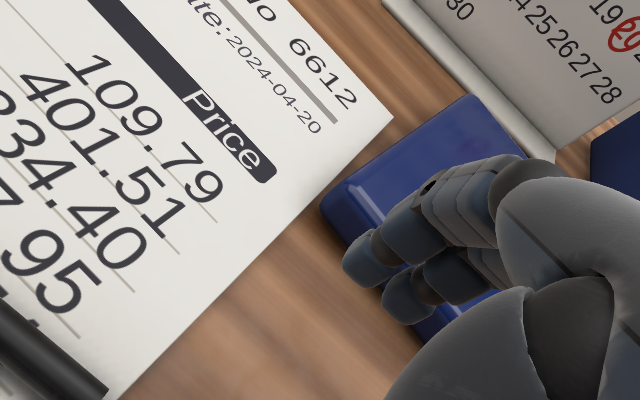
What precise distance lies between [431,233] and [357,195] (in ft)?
0.498

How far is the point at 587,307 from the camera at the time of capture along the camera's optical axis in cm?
6.5

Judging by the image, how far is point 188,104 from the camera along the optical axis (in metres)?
0.307

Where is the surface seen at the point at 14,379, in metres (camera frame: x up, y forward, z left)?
(-0.064, 0.188, 0.109)

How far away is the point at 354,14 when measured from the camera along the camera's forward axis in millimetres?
496

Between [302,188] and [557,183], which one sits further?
[302,188]

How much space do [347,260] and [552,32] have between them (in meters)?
0.466

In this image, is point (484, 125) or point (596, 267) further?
point (484, 125)

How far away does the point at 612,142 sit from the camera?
655mm

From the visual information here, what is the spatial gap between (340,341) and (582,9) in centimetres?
42.4

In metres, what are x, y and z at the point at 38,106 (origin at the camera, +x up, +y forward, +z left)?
(0.044, 0.249, 0.133)

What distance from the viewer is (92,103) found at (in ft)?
0.879

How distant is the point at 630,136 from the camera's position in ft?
2.071

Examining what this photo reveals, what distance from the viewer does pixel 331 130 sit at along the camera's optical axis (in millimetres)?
377

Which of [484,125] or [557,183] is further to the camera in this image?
[484,125]

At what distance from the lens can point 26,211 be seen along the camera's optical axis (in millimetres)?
221

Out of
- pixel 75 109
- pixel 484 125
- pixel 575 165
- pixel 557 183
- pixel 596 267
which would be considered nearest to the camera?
pixel 596 267

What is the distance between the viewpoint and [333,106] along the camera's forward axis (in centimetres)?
39.3

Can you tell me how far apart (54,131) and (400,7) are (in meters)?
0.402

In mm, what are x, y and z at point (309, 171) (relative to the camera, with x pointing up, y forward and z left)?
(18, 340, 7)

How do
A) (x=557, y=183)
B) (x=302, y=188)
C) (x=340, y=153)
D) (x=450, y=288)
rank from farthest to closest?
(x=340, y=153)
(x=302, y=188)
(x=450, y=288)
(x=557, y=183)

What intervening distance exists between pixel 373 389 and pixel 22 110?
0.223m

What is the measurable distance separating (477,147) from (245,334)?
258mm
